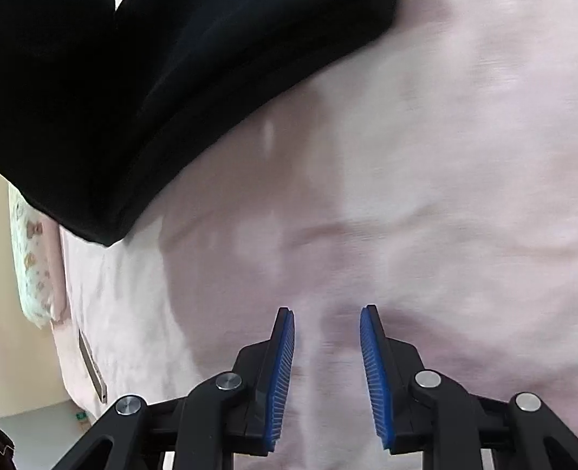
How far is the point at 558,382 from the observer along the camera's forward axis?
0.248 feet

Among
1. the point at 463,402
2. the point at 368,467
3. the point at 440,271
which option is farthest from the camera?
the point at 368,467

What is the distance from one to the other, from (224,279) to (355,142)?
11.0cm

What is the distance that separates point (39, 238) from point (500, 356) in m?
0.748

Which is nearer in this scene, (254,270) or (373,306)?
(373,306)

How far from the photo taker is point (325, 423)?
0.146 metres

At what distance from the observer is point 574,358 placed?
0.235 feet

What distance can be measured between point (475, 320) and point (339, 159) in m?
0.080

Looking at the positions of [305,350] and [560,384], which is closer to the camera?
[560,384]

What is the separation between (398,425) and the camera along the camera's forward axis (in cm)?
6.3

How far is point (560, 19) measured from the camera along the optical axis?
62 mm

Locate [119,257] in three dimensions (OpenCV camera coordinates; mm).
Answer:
(-177, 23, 315)

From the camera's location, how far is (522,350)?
3.34 inches

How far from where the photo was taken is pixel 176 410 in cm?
7.5

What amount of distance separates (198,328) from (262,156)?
5.00 inches

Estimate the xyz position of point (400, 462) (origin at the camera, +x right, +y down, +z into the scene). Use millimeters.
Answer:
(48, 104, 120)

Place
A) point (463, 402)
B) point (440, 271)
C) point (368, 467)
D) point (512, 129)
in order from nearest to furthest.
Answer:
1. point (463, 402)
2. point (512, 129)
3. point (440, 271)
4. point (368, 467)

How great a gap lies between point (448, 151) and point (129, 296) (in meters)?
0.312

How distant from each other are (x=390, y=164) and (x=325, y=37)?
0.182 feet

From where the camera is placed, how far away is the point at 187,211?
0.211 meters

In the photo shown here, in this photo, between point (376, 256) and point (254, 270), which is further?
point (254, 270)

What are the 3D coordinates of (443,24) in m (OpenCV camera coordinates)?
(0.053, -0.076, 0.092)

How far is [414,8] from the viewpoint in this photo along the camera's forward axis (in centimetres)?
9.8
